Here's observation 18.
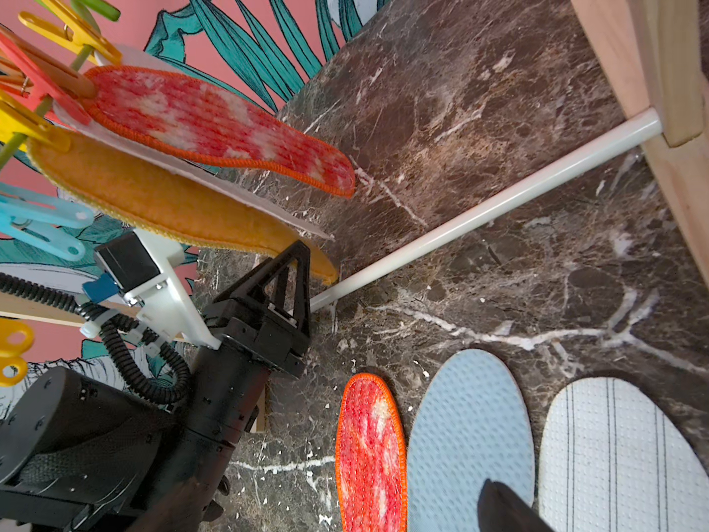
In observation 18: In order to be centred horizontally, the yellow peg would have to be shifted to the right.
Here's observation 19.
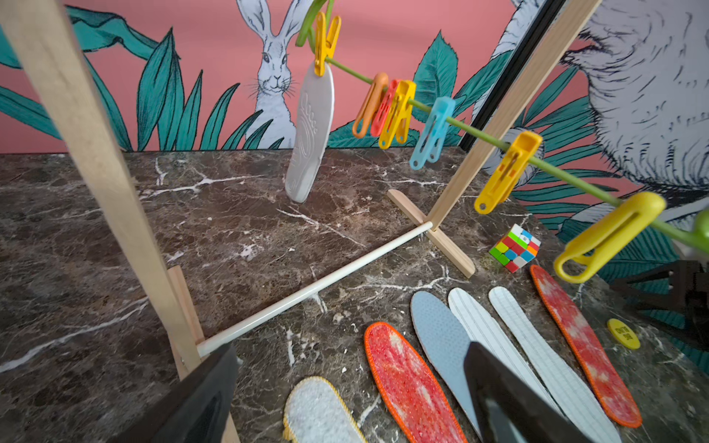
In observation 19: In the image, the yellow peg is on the right.
